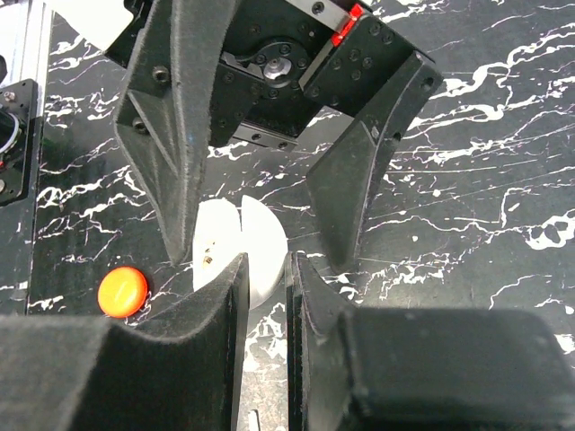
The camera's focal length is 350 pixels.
Figure out whether the point at [532, 286] or the point @ [225, 252] is nearer the camera.
Answer:
point @ [225, 252]
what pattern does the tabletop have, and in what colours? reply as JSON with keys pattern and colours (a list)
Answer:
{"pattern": "marble veining", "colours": ["black", "white"]}
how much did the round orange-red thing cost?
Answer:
Can't tell its price from a photo.
checking depth order, the point at [132, 184] or the point at [151, 75] nearer the camera?
Answer:
point at [151, 75]
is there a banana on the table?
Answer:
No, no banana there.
